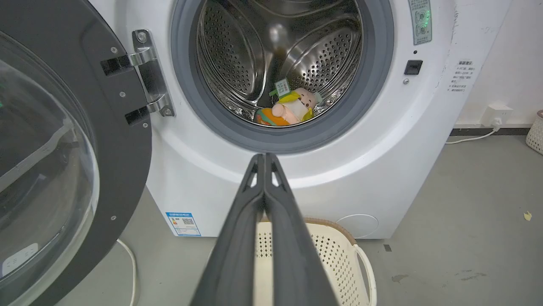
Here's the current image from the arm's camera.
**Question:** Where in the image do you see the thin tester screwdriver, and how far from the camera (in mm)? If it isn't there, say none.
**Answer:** none

